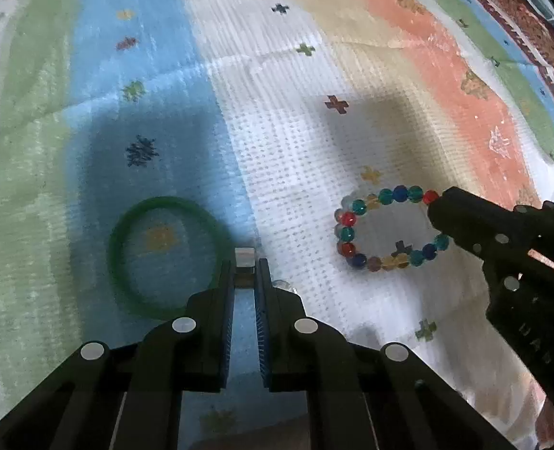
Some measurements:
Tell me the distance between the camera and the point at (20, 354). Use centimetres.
12.0
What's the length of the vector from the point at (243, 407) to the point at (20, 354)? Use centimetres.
14.4
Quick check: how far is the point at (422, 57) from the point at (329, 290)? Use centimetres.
24.8
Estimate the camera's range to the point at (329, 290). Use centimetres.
17.1
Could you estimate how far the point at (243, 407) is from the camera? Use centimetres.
14.7
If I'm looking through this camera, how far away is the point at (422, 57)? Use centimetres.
23.9
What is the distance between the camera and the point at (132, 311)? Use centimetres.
14.9
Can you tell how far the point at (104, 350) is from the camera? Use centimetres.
6.2
